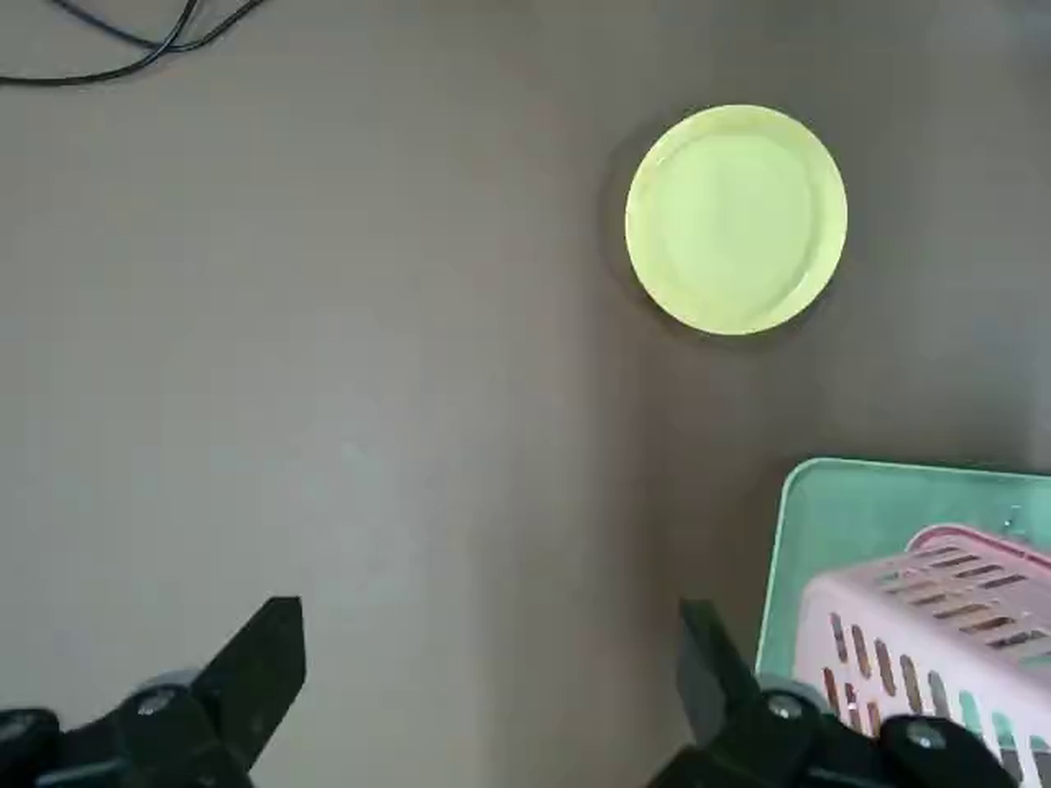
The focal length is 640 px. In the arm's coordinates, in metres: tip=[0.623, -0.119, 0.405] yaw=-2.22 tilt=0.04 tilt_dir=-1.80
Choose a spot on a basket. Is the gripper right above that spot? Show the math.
Basket: pixel (936, 627)
Spot straight below the gripper: (508, 410)
Error right in the image ≈ 0.207 m
Error up in the image ≈ -0.075 m
Image right, in the arm's axes = (cos(yaw), sin(yaw)) = (cos(-2.22), sin(-2.22)) = (-0.605, -0.797)
Image up, in the arm's axes = (-sin(yaw), cos(yaw)) = (0.797, -0.605)
Move = error right * image right + error up * image up = 0.207 * (-0.605, -0.797) + (-0.075) * (0.797, -0.605) = (-0.185, -0.120) m
New position = tip + move = (0.623, -0.119) + (-0.185, -0.120) = (0.438, -0.239) m
Distance to move = sqrt((-0.185)^2 + (-0.120)^2) = 0.221 m
Lined up (within 0.02 m)? 0.221 >= 0.02, so no
